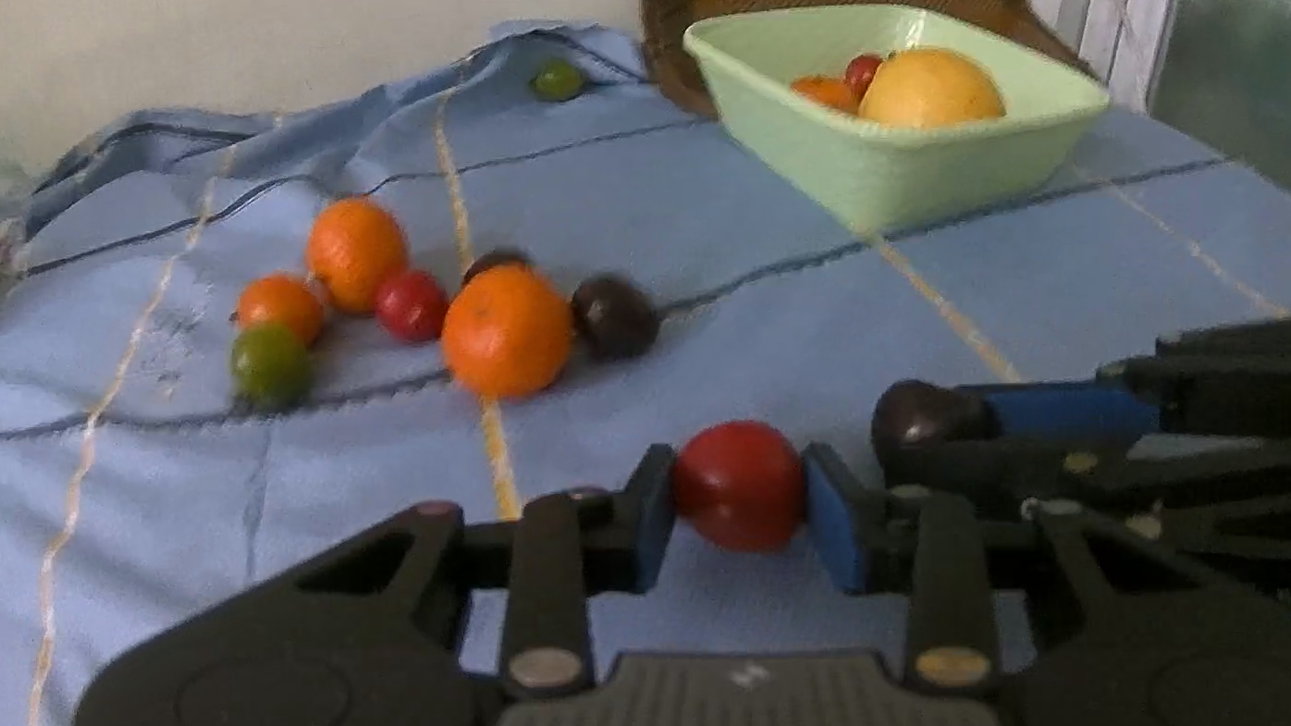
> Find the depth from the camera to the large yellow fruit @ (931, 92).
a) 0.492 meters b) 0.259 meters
b
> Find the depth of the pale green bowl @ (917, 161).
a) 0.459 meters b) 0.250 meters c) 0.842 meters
b
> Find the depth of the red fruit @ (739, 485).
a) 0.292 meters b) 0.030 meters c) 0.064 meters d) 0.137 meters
d
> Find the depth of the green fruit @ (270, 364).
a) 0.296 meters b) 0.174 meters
b
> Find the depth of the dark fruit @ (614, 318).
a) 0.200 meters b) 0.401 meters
a
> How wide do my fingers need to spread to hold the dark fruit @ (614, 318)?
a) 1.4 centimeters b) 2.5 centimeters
b
